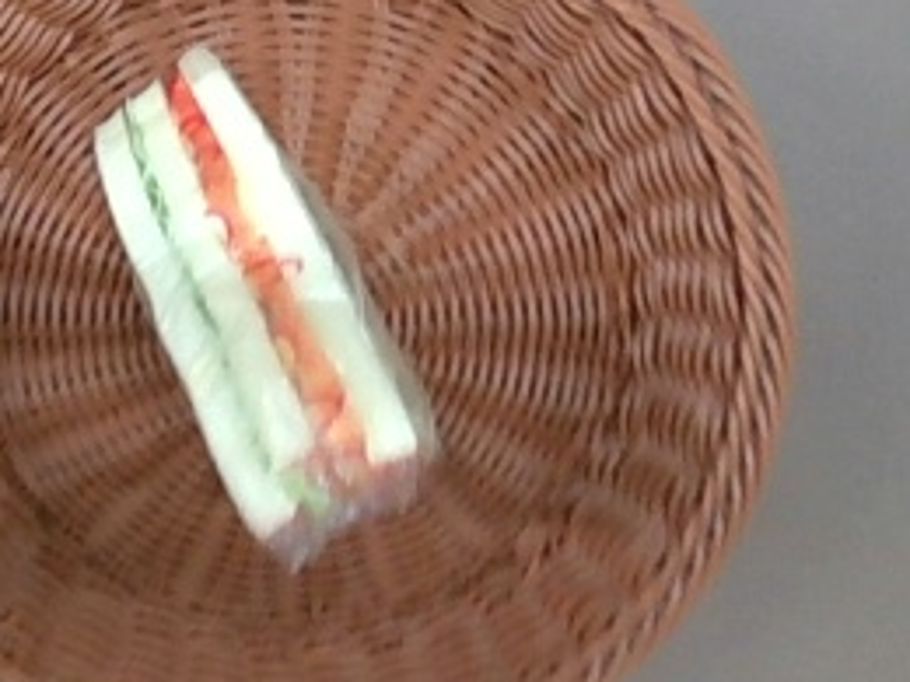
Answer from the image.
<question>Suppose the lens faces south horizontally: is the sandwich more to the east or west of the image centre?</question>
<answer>east</answer>
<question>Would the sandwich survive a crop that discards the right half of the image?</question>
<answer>yes</answer>
